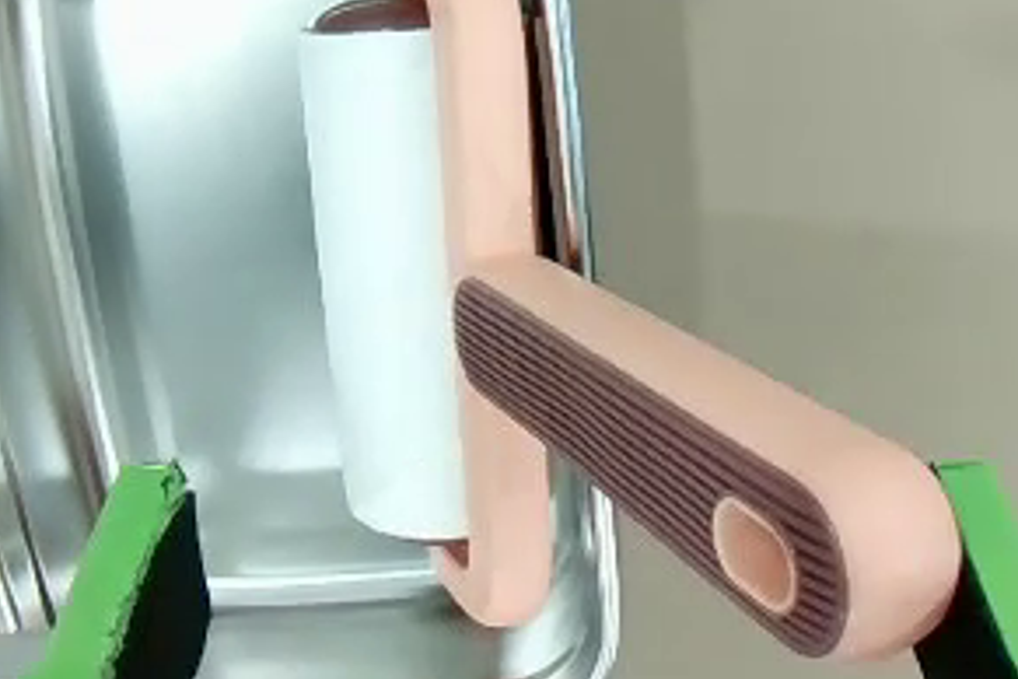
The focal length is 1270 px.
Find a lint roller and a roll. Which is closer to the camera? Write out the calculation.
Lint roller: pixel (792, 505), depth: about 12.5 cm
Roll: pixel (362, 61), depth: about 22.4 cm
Comparison: 12.5 < 22.4
Closer: lint roller
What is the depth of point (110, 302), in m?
0.276
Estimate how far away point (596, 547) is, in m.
0.234
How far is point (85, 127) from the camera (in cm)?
26.8
